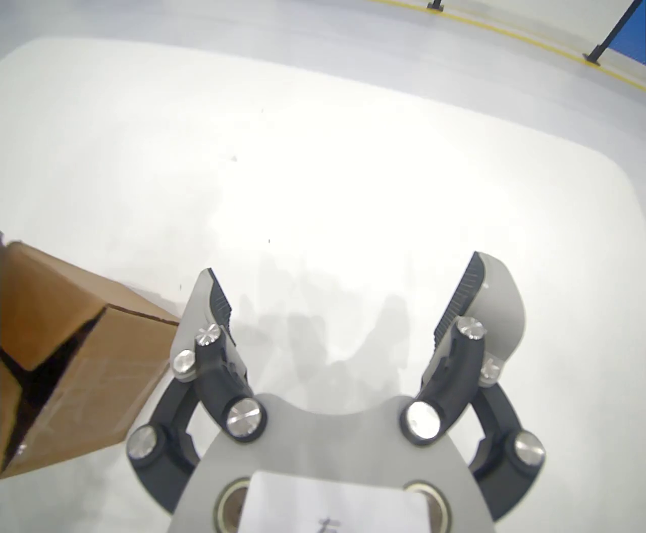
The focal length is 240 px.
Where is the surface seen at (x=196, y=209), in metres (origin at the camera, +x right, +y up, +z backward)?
(-0.125, 0.043, -0.219)

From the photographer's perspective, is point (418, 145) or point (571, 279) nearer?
point (571, 279)

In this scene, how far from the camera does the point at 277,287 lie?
194 mm

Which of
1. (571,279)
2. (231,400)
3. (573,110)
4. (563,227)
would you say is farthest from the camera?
(573,110)

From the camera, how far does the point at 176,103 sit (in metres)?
0.280

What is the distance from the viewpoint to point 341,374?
0.558ft

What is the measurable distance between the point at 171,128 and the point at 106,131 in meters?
0.078

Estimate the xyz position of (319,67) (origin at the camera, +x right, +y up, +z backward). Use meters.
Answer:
(-0.073, 1.196, -1.493)

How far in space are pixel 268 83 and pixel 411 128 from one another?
0.193m

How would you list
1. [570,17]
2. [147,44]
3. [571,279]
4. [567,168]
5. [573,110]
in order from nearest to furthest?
[571,279] < [567,168] < [147,44] < [573,110] < [570,17]

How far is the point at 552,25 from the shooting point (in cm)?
175.9

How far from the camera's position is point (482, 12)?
1.902 metres

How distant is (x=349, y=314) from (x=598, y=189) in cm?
33.8

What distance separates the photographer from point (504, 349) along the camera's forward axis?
0.250 ft

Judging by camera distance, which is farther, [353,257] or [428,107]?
[428,107]

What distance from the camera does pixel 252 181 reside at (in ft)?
0.777

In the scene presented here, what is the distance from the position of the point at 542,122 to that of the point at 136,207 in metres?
2.022

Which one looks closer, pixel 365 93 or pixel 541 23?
pixel 365 93

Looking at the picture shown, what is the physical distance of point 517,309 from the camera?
2.98 inches

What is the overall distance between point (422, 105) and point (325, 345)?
0.317 m

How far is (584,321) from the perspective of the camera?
0.200m

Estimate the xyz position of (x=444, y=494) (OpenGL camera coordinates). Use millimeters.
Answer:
(24, -50, -47)

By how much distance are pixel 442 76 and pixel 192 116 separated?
1.855 meters
